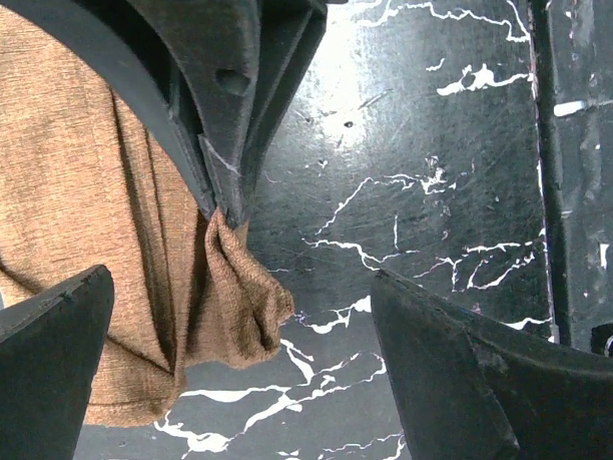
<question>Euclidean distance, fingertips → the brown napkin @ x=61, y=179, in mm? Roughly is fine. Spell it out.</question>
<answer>Ninety-five millimetres.</answer>
